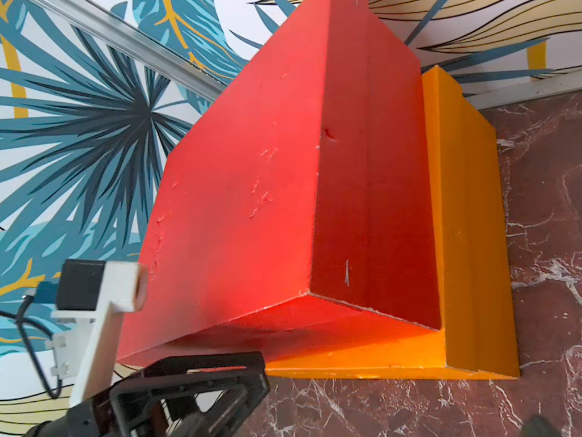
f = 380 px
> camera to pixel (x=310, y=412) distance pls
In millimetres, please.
509
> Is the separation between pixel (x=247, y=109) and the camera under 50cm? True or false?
true
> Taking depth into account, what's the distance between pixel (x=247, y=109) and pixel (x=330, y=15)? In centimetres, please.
10.7
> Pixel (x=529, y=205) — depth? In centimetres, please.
33.8
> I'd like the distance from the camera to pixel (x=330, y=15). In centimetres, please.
27.3
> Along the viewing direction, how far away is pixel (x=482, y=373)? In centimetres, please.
26.8
